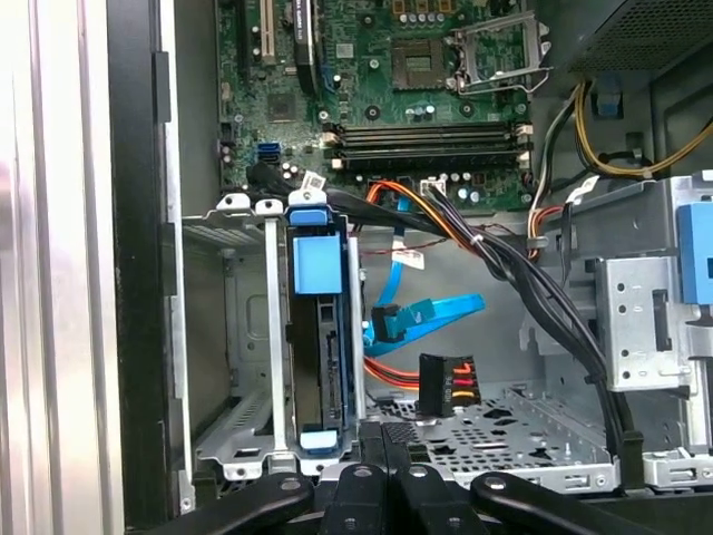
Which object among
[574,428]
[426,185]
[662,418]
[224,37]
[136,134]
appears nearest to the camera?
[136,134]

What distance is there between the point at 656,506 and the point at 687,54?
0.965ft

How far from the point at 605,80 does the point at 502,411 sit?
264 mm

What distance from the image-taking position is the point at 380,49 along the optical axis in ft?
1.147

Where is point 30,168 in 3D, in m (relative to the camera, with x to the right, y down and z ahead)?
(-0.267, -0.086, 0.361)

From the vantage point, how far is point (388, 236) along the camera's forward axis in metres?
0.306

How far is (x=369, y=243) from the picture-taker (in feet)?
0.999

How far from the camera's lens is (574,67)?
0.313 meters

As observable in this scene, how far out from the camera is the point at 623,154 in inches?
14.09

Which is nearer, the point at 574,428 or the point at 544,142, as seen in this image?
the point at 574,428

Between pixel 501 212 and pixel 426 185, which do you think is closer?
pixel 426 185

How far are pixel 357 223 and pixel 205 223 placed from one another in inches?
4.21

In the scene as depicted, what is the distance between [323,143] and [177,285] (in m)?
0.194

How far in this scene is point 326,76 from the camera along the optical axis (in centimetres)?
33.7

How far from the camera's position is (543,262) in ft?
1.063

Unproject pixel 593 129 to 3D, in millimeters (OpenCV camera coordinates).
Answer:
(197, -118, 361)

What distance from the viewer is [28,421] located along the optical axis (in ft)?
1.164

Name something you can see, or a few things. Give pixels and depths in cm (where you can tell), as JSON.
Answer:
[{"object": "blue cable", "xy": [429, 312]}, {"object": "motherboard", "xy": [368, 66], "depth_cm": 34.9}, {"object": "black plug", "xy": [445, 385], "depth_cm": 17.7}]
